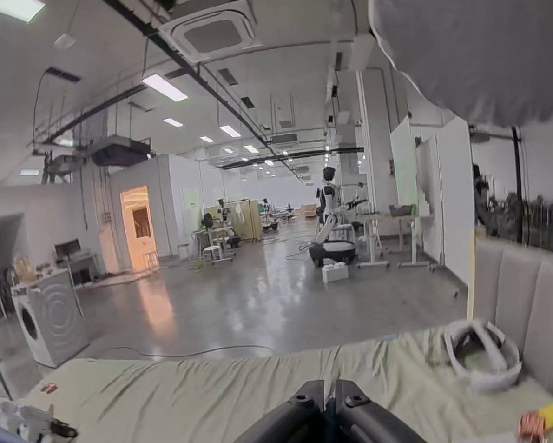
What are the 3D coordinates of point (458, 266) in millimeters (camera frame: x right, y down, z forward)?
(1985, 431, 2401)

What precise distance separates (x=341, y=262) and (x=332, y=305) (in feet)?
4.429

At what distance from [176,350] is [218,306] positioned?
3.346 ft

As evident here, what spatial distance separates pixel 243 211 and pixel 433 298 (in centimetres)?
569.3

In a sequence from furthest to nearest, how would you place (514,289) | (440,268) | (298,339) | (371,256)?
1. (371,256)
2. (440,268)
3. (298,339)
4. (514,289)

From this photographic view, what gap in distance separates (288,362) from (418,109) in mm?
6625

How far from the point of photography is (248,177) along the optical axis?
7586 mm

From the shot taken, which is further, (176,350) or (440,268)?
(440,268)

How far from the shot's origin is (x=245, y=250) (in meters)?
6.830

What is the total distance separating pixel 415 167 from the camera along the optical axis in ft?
10.881

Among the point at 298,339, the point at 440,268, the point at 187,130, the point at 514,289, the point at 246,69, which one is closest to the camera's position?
the point at 514,289

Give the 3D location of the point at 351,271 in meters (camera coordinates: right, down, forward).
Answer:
(1.065, 0.699, 3.634)

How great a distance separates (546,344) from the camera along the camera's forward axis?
1.157 feet

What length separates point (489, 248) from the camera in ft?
2.159

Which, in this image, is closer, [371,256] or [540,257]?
[540,257]

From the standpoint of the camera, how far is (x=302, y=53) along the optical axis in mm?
5953

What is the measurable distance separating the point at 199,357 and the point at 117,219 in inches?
258.44

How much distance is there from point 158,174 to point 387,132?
587.9cm

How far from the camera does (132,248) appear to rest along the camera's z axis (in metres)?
6.928

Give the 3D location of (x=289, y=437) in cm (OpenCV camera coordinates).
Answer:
(0.1, 6.3, 6.1)

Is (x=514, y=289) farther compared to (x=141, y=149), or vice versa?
(x=141, y=149)

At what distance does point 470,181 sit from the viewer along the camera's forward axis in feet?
6.476

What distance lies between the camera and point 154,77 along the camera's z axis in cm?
365.9
